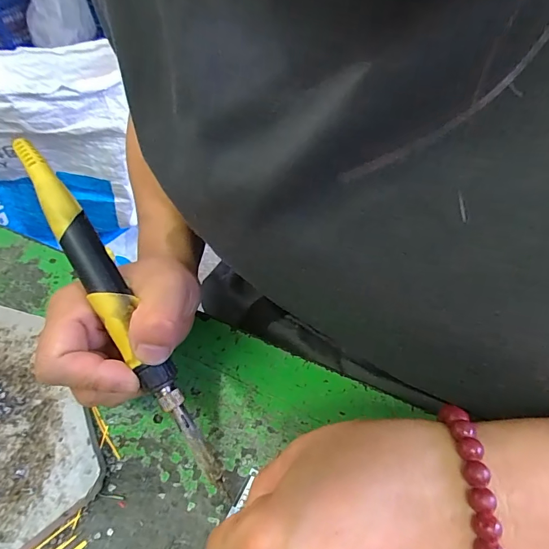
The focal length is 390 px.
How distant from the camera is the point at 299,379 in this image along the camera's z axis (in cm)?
24.6

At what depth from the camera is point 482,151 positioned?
0.13 meters

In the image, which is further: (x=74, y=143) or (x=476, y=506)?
(x=74, y=143)

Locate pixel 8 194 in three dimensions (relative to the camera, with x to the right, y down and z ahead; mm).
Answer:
(-508, -151, 759)

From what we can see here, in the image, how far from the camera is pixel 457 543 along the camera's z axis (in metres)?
0.12

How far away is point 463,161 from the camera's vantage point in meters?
0.13

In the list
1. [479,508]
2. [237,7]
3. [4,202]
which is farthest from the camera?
[4,202]

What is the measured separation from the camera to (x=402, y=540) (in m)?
0.12

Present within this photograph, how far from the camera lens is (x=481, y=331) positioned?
5.75 inches

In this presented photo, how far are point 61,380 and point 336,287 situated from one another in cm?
13.3

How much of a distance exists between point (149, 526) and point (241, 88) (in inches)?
8.47

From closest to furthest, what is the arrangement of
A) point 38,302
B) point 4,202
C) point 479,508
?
point 479,508, point 38,302, point 4,202

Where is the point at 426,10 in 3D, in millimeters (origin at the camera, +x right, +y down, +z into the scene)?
(48, -84, 127)

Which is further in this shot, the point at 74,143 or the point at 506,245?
the point at 74,143

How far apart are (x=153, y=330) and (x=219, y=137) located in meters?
0.09

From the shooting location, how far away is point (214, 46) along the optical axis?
0.17 m

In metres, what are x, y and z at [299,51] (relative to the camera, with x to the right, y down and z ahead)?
(0.010, -0.087, 0.155)

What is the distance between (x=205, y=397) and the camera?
24.2cm

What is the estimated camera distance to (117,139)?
0.68 metres

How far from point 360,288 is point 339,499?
0.08m

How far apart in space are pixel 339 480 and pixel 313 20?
167 millimetres

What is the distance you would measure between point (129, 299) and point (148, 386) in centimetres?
4.4

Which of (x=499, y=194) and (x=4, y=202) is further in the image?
(x=4, y=202)
